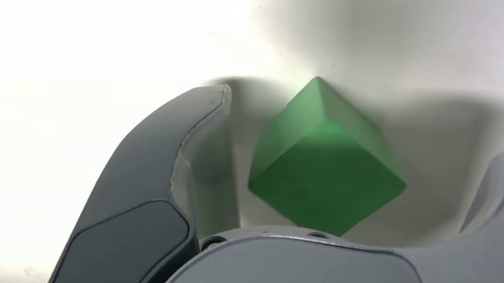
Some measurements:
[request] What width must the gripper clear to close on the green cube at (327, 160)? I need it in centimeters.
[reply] In reality, the green cube at (327, 160) is 5.2cm wide.
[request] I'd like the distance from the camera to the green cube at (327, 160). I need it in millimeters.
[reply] From the viewpoint of this photo, the green cube at (327, 160) is 111mm away.
